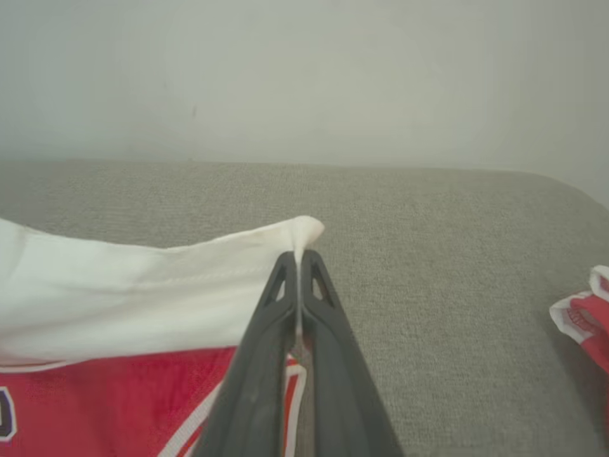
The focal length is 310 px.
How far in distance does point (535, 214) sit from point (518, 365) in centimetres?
16.5

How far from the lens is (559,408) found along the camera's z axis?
0.481 feet

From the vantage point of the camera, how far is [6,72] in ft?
1.476

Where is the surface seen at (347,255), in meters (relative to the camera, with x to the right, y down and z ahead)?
(0.032, 0.020, 0.228)

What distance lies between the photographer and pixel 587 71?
0.388 metres

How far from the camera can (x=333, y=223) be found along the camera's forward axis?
10.22 inches

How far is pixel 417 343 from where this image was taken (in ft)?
0.573

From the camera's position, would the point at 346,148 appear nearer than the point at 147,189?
No

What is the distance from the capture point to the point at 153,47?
42.1 cm

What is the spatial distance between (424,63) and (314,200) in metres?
0.260

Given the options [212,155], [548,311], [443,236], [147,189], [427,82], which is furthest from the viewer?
[212,155]

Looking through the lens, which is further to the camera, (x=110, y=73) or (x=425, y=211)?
(x=110, y=73)

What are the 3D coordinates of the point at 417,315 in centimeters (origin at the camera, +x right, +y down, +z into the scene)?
(7.0, 5.4, 18.9)

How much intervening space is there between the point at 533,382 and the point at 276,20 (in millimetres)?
438

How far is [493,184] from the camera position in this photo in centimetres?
31.3

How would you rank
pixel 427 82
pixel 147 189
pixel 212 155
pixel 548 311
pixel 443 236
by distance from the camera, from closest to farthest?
1. pixel 548 311
2. pixel 443 236
3. pixel 147 189
4. pixel 427 82
5. pixel 212 155

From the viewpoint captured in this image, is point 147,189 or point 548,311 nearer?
point 548,311

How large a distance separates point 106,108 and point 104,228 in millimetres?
303

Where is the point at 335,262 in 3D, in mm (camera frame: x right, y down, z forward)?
(22, 25, 224)

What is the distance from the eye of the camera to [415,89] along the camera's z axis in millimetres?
425

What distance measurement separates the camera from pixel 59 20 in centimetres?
40.8

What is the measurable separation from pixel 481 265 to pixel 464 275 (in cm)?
1.9

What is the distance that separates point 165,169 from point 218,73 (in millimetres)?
169
